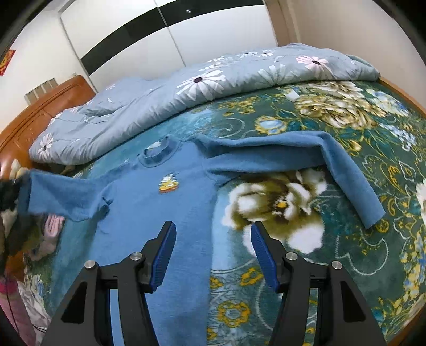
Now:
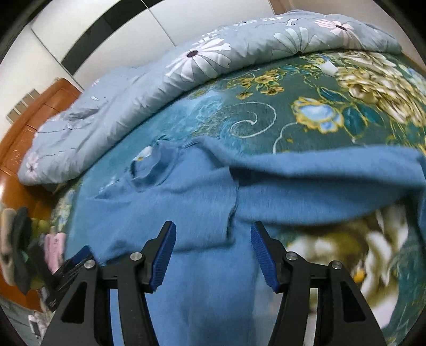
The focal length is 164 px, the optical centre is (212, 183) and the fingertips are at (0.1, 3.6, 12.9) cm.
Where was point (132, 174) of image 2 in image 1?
[144, 155]
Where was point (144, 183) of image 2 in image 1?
[153, 161]
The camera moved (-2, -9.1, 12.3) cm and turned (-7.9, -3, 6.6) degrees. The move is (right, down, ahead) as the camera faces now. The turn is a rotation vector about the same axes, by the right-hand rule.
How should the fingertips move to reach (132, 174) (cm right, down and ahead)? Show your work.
Match in image 1: (144, 155)
Lens distortion: small
Corrected for the turn = (144, 155) rotated by (7.9, 3, -6.6) degrees = (148, 140)
Parallax in y = 140 - 174 = -34 px
Pixels from centre = 140 - 183 = -43 px
Depth = (focal length × move down - pixels from centre × move ahead) / parallax = (164 × (-9.1) - (-43) × 12.3) / (-34) = (-1492.4 - (-528.9)) / (-34) = -963.5 / (-34) = 28.3 cm
Right of the camera ≈ -15.3 cm
Down from the camera ≈ -1.7 cm
Offset = (right, down, depth) - fingertips = (-15.3, -1.7, 28.3) - (0.1, 3.6, 12.9) = (-15.4, -5.3, 15.4) cm
Between the fingers? no
